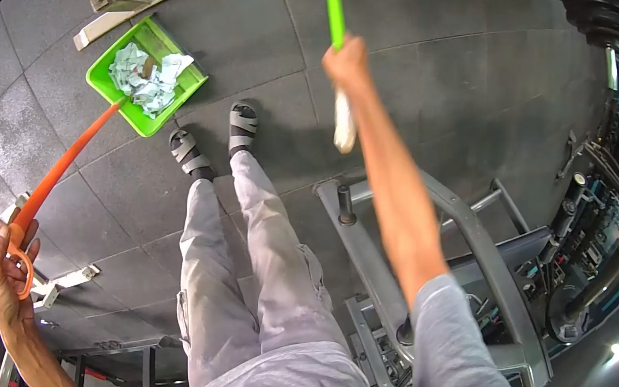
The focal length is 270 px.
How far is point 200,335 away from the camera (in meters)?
0.46

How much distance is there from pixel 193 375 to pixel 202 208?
1.724ft

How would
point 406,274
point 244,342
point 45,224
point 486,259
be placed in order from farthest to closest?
point 45,224, point 486,259, point 244,342, point 406,274

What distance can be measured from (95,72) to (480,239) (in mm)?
1391

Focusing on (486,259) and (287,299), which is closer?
(287,299)

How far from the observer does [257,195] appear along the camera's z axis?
0.74 m

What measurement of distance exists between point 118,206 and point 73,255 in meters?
0.55

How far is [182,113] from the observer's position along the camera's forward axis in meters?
0.89

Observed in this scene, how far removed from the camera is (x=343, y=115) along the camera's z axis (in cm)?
40.9

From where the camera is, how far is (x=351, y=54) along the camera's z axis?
1.273 ft

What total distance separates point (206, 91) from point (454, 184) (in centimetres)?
155.9

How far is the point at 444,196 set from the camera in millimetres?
1023

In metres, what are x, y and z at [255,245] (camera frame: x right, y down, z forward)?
(-0.124, 0.121, 0.623)

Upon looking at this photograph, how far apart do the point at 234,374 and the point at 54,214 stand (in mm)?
1227

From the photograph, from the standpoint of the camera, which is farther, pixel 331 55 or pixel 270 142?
pixel 270 142

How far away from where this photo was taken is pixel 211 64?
80.2 cm

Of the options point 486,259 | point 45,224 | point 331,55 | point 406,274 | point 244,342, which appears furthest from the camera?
point 45,224

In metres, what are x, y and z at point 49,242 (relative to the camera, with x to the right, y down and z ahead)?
(-1.397, 0.285, 0.959)

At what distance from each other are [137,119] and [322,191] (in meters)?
0.80

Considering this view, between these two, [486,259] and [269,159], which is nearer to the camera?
[486,259]

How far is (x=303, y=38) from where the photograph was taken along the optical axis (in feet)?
2.76

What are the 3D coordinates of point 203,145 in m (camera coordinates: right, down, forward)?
(-0.408, -0.188, 0.997)

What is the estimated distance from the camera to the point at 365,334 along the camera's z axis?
180.8cm
